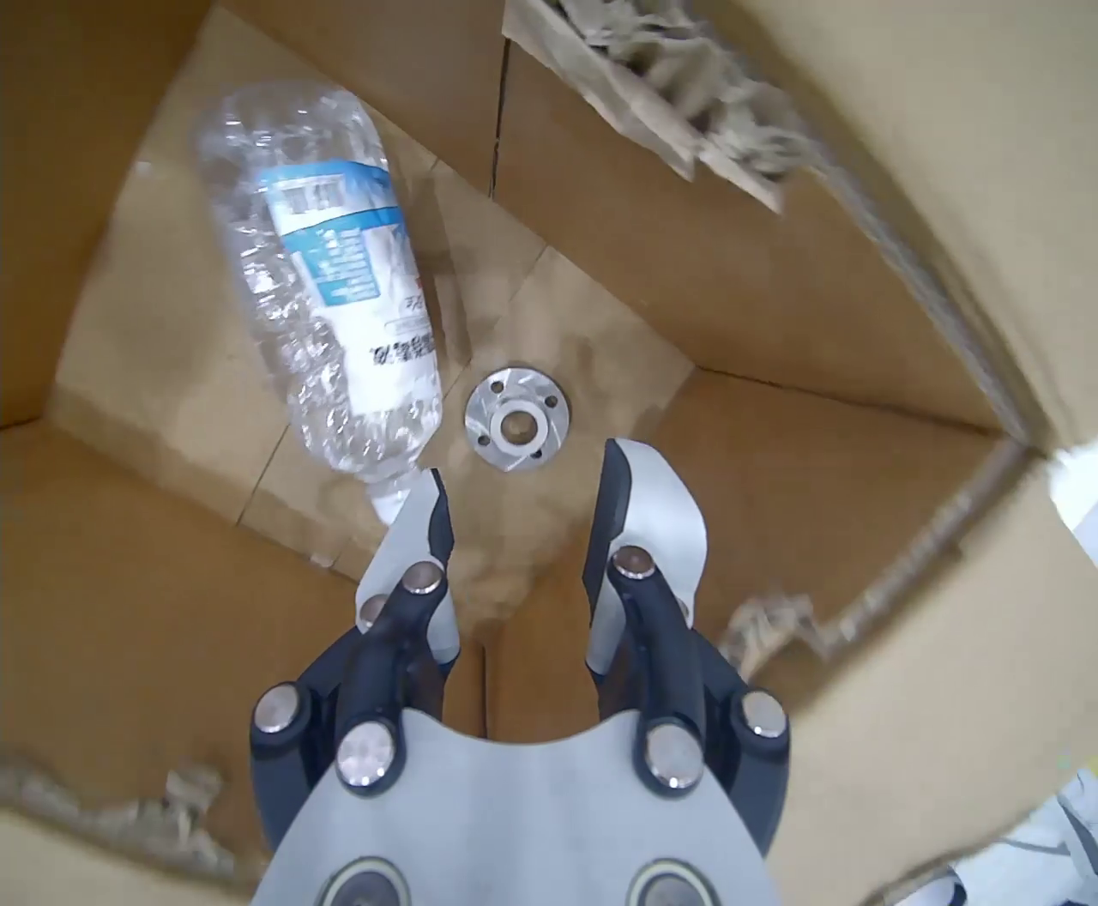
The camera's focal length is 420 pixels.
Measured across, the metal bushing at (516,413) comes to 5.9cm.
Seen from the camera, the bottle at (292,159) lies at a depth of 14.4cm.
